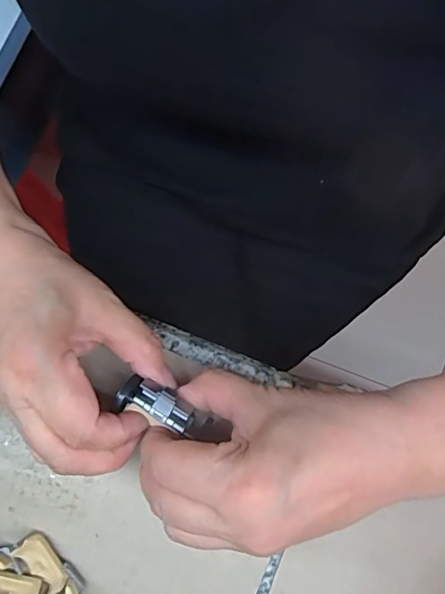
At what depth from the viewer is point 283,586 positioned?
0.256 metres

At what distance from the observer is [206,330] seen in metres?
0.420

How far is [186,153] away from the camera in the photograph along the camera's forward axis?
320 mm

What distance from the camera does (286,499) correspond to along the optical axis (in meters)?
0.184

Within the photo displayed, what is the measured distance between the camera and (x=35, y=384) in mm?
203

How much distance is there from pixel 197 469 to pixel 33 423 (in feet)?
0.247

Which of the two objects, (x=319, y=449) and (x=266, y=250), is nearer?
(x=319, y=449)

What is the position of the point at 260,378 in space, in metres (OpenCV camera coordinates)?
(0.021, 0.046, 0.273)

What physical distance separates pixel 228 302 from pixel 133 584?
0.750 ft

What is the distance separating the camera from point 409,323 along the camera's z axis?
3.428 feet

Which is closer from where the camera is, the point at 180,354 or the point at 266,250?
the point at 180,354

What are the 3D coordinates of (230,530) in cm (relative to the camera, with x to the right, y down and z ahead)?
(0.3, 9.1, 18.8)

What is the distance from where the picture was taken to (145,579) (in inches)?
10.19

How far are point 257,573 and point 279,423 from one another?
10.9 cm

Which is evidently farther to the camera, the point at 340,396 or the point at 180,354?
the point at 180,354

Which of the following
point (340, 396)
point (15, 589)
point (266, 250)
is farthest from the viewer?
point (266, 250)

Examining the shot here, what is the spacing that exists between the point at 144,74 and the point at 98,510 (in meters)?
0.229

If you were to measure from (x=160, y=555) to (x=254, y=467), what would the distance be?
0.376ft

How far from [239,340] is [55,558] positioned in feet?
0.728

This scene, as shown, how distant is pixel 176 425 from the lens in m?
0.241

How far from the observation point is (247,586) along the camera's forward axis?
258mm

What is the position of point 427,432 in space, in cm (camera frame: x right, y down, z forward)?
(8.4, 5.5, 20.0)

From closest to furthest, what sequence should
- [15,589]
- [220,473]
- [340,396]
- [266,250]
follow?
[220,473] < [340,396] < [15,589] < [266,250]
